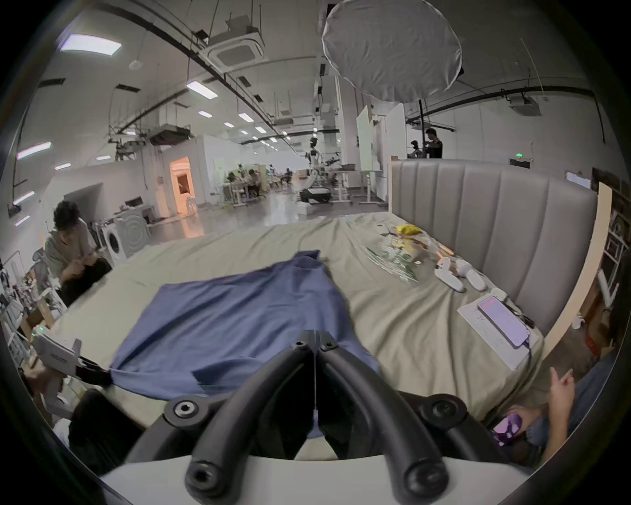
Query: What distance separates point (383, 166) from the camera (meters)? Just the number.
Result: 3.365
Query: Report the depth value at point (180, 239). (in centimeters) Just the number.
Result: 113.7
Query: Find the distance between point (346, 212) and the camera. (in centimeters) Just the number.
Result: 330.7
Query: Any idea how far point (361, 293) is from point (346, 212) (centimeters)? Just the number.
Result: 298.5
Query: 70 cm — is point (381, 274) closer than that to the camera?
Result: yes
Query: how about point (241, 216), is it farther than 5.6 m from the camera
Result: no
